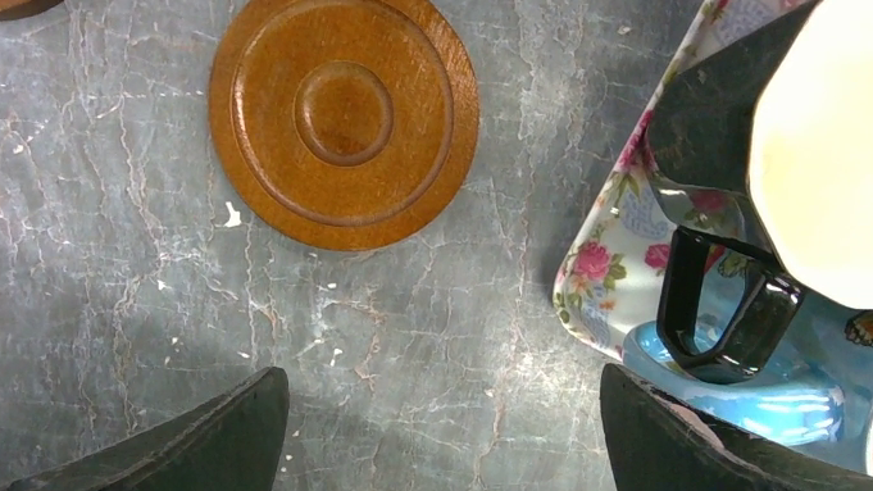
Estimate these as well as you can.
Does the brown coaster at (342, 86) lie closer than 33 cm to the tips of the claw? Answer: yes
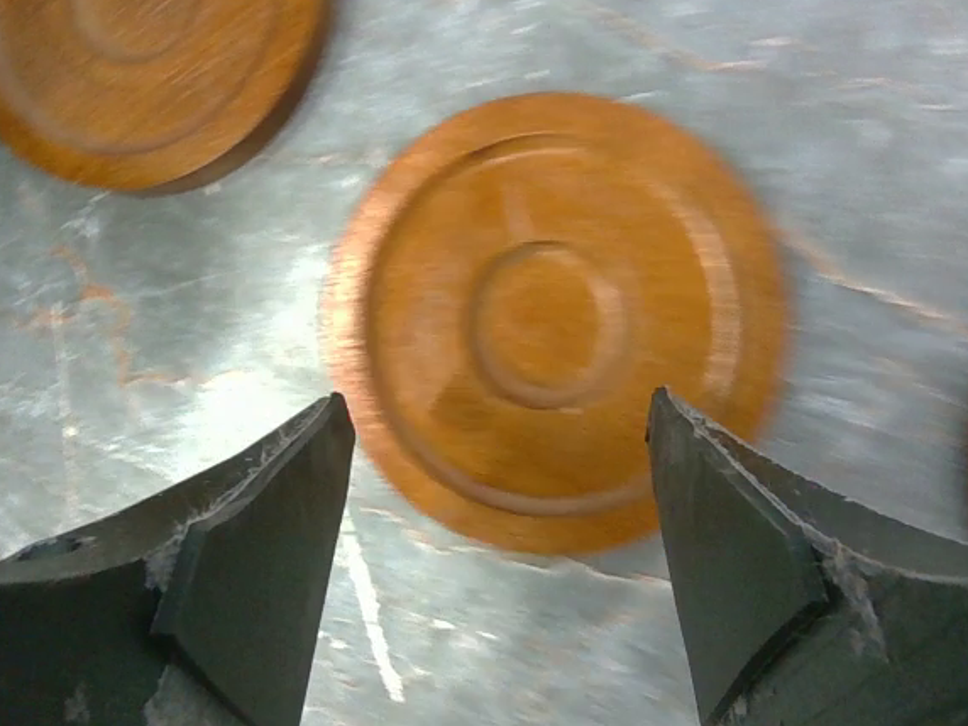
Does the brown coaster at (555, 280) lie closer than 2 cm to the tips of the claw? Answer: no
